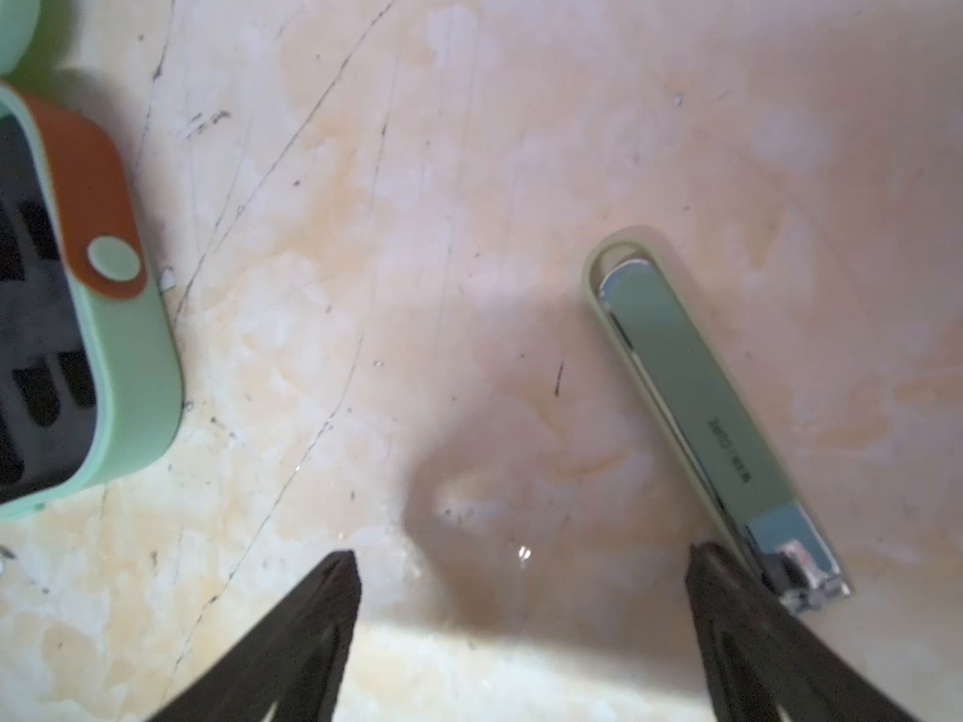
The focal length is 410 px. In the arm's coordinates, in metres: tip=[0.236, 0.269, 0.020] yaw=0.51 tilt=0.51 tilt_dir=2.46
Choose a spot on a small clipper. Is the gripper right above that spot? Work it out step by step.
Small clipper: at (733, 467)
Where the gripper would land: (527, 559)
Offset right in the picture ~ 0.048 m
Offset up in the picture ~ 0.027 m
Picture right, in the arm's axes = (cos(yaw), sin(yaw)) = (cos(0.51), sin(0.51)) = (0.873, 0.488)
Picture up, in the arm's axes = (-sin(yaw), cos(yaw)) = (-0.488, 0.873)
Move = offset right * picture right + offset up * picture up = 0.048 * (0.873, 0.488) + 0.027 * (-0.488, 0.873) = (0.029, 0.047) m
Goal = tip + move = (0.236, 0.269) + (0.029, 0.047) = (0.265, 0.316) m
Length of the move = sqrt(0.029**2 + 0.047**2) = 0.055 m
Lined up (within 0.02 m)? 0.055 >= 0.02, so no
